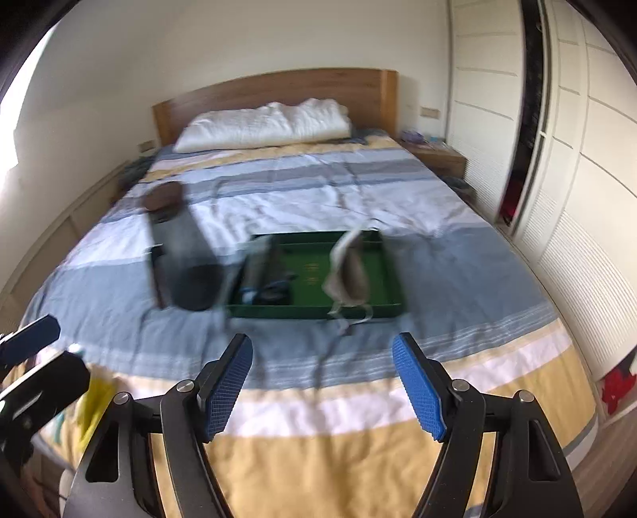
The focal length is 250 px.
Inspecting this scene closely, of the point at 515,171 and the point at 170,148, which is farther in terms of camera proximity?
the point at 170,148

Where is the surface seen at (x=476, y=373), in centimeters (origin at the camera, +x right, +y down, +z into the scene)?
(24.2, 15.7, 31.1)

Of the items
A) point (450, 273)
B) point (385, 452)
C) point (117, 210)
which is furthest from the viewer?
point (117, 210)

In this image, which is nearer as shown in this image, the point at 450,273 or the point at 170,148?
the point at 450,273

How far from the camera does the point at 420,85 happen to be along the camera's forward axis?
139.2 cm

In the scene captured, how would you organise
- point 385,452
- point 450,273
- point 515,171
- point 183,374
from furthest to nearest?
1. point 515,171
2. point 450,273
3. point 183,374
4. point 385,452

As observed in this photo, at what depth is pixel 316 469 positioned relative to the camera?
23.7 centimetres

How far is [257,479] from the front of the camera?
0.734 feet

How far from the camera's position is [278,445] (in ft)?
0.860

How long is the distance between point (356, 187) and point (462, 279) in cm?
48.2

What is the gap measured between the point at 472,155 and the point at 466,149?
0.082 metres

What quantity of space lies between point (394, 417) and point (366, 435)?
0.148 ft

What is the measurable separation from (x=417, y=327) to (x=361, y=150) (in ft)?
3.425

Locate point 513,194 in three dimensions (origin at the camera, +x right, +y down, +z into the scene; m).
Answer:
(1.235, -0.514, 1.187)

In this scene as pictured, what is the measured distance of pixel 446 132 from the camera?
161.2 cm

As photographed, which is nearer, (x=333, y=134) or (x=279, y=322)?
(x=279, y=322)

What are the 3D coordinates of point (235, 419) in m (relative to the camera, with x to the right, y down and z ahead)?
(-0.120, 0.201, 0.285)

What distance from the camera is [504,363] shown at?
0.313m

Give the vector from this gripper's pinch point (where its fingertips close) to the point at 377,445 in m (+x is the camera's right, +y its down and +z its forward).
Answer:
(0.069, 0.183, 0.128)

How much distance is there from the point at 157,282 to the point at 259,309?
0.591ft

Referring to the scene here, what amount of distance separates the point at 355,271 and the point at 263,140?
1.119 metres

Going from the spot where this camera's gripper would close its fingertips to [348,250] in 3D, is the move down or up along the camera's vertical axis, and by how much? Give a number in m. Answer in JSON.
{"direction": "up", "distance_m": 0.080}

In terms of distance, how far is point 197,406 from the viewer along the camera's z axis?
6.6cm

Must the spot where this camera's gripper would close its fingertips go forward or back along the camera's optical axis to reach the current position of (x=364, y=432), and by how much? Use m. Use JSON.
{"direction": "forward", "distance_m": 0.144}

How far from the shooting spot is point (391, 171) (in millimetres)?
903

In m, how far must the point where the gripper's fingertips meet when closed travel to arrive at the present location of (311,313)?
0.275

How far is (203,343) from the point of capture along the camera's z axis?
0.376m
